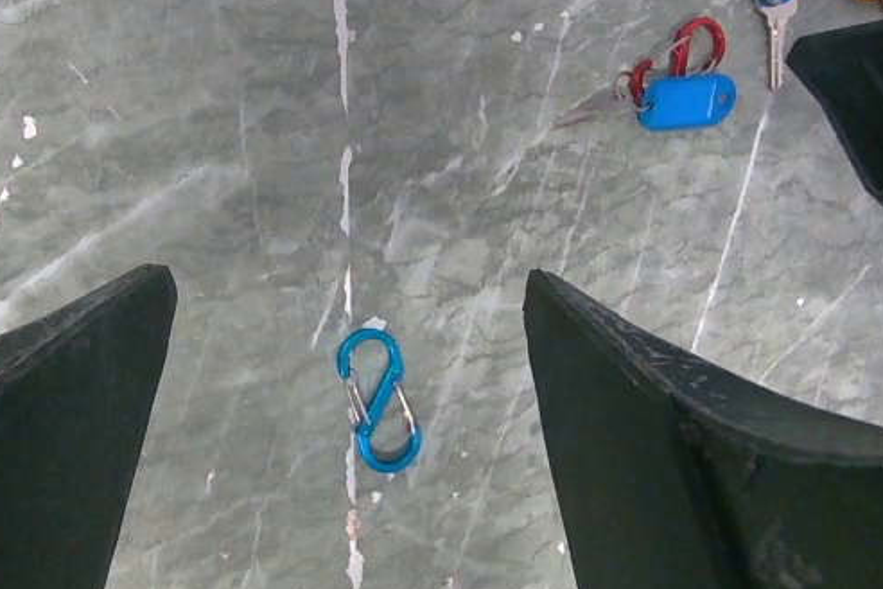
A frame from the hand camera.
Question: Viewing this photo the right way up, on which side of the blue carabiner does the shiny metal key at column 778, row 15 appear: right or left?
Answer: right

Question: After rotating the photo 90 degrees clockwise, is the blue tag at column 677, row 101 higher or lower than the blue carabiner?
Answer: lower

